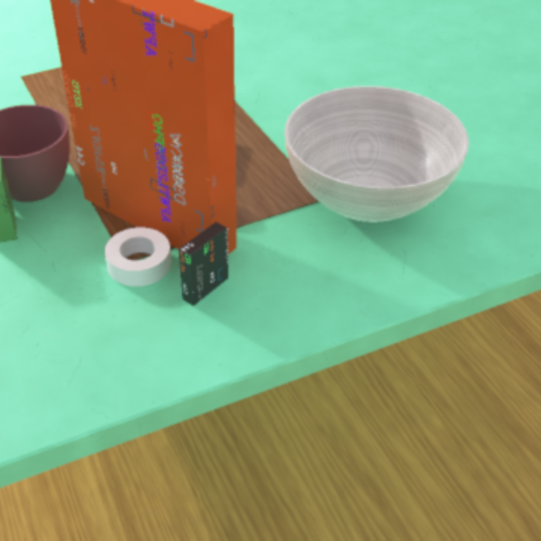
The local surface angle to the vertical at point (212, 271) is 0 deg.
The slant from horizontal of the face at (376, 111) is 69 deg.
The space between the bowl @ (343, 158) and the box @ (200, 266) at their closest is 0.09 m.
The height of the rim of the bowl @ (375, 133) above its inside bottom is 0.07 m.
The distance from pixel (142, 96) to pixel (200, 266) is 0.15 m.
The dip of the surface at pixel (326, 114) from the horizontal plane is 71 deg.
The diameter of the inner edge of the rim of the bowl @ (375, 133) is 0.16 m.
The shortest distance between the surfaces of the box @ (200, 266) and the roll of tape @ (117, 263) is 0.03 m.
